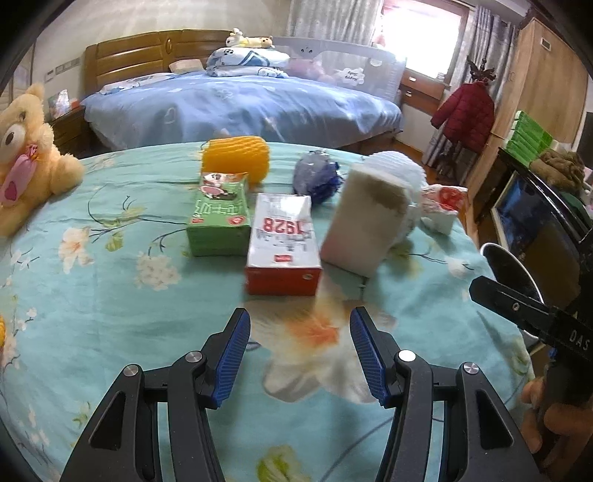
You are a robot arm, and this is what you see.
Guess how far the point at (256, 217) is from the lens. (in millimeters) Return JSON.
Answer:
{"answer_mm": 167}
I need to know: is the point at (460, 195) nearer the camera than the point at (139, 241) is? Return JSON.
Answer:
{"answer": false}
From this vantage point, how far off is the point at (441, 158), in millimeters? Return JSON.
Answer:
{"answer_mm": 1871}
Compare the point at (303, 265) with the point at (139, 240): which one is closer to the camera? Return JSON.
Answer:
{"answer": "point at (303, 265)"}
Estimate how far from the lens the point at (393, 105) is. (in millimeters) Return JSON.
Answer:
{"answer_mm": 1300}
